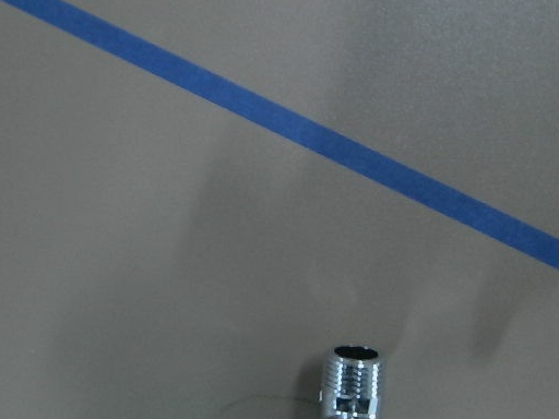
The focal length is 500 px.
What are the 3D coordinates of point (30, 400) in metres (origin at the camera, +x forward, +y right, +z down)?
(0.208, -0.103, 0.079)

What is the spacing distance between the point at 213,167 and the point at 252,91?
0.03m

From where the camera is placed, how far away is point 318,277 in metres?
0.19

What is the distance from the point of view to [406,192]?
0.19 meters

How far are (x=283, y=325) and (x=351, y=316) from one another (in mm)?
27

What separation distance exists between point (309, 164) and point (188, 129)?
0.157 ft

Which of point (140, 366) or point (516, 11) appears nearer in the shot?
point (516, 11)

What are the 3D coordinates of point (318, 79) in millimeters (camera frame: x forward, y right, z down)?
(187, 14, -48)

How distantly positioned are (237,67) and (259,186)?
4.5cm

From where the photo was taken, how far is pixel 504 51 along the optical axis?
0.18 metres

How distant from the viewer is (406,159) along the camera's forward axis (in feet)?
0.61

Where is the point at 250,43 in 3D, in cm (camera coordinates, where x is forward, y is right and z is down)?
(18.9, -1.1, -6.2)

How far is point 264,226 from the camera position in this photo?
0.19 m

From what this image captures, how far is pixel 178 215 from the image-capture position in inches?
7.72

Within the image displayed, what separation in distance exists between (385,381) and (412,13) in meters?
0.14

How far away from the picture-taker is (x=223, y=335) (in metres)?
0.20

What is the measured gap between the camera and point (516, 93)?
18.1 centimetres

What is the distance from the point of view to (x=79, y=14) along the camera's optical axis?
0.19 m

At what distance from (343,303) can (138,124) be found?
0.10m
